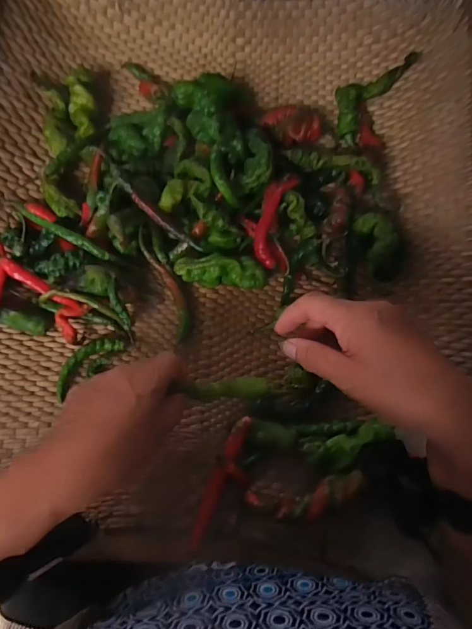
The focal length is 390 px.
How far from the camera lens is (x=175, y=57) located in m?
0.493

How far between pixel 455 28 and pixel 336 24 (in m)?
0.129

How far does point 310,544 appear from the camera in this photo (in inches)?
12.84

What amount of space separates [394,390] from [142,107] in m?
0.446

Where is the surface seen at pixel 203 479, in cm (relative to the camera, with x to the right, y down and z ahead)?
(-2.9, 14.6, 34.1)

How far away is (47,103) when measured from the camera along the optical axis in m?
0.447

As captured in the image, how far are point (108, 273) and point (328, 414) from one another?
0.252m

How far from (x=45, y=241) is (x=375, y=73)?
17.32 inches

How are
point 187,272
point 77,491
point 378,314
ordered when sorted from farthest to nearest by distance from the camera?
point 187,272 > point 378,314 > point 77,491

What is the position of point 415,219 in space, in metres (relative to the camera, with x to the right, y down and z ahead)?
(0.198, -0.105, 0.427)

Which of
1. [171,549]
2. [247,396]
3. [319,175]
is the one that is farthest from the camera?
[319,175]

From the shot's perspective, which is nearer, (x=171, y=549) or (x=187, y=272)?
(x=171, y=549)

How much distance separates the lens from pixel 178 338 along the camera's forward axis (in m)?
0.402

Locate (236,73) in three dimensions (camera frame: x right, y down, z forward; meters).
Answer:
(0.001, -0.308, 0.492)

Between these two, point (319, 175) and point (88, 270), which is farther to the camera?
point (319, 175)

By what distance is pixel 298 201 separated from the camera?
1.329 feet

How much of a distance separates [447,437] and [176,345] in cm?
26.1

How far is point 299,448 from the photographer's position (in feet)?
1.105

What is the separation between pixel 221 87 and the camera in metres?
0.455

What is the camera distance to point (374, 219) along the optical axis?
394 millimetres

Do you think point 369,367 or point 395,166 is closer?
point 369,367

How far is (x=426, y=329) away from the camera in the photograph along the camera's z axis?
39.9 centimetres

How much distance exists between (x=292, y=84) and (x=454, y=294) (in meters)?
0.328
